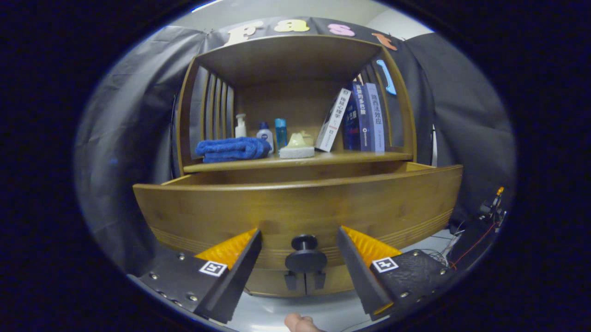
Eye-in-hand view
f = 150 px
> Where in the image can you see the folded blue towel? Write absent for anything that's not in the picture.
(233, 149)
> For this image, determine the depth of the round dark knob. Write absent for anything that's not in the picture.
11.8 centimeters
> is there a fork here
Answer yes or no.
no
